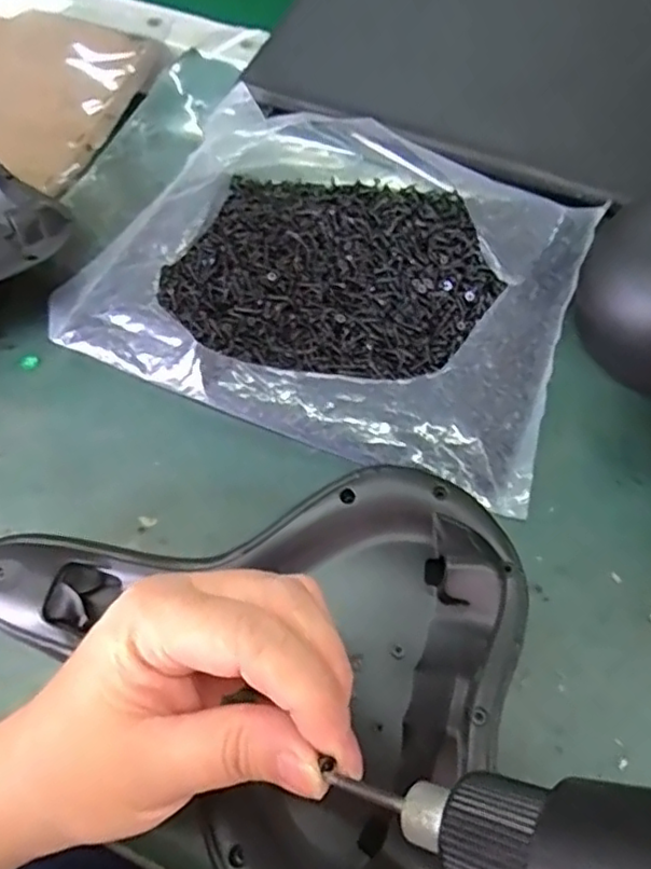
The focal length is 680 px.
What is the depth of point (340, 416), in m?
0.413
